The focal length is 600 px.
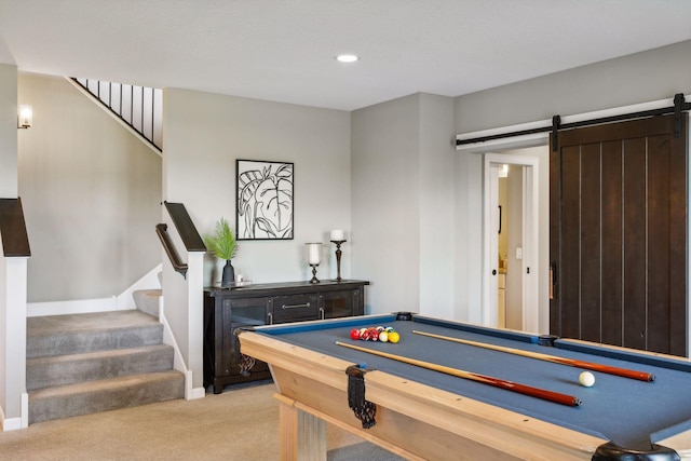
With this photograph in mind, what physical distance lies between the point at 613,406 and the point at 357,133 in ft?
14.6

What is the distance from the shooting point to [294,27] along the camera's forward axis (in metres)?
3.50

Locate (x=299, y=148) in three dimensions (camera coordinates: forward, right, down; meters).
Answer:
(5.70, -0.44, -0.79)

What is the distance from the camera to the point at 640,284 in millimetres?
3951

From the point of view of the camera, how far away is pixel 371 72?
14.8 ft

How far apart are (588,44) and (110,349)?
416cm

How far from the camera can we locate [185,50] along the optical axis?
3939mm

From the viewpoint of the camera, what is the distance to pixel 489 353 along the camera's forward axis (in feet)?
8.36

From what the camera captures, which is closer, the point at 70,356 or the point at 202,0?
the point at 202,0

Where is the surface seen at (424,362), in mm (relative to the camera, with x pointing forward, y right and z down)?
(2367, 316, 524)

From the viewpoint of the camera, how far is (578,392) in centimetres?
195

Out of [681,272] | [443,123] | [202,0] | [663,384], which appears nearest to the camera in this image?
[663,384]

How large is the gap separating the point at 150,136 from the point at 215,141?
4.33 feet

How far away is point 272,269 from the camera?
5551mm

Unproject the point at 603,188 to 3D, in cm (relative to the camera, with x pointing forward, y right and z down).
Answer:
(416, 180, -29)

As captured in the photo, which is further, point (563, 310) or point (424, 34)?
point (563, 310)

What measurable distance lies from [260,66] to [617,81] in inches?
99.0

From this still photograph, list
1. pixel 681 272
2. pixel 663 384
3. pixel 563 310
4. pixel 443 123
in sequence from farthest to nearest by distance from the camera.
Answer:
pixel 443 123
pixel 563 310
pixel 681 272
pixel 663 384

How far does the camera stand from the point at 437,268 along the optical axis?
524 centimetres

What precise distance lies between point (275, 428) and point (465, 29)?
277 cm

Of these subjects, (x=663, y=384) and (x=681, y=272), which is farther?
(x=681, y=272)

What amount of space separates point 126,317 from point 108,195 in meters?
1.29

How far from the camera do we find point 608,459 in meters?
1.34
